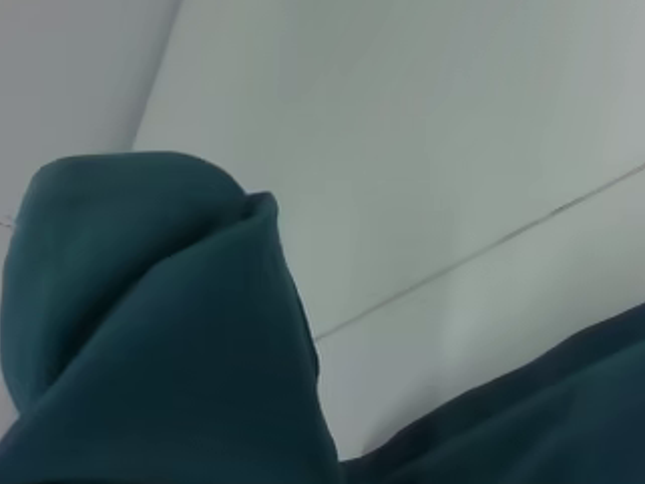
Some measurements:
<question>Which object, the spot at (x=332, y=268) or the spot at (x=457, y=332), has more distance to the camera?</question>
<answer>The spot at (x=332, y=268).</answer>
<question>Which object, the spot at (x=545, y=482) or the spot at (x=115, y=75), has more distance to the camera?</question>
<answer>The spot at (x=115, y=75).</answer>
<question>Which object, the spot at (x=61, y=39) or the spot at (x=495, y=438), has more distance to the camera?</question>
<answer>The spot at (x=61, y=39).</answer>
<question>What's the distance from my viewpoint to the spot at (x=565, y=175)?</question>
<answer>0.498 metres.</answer>
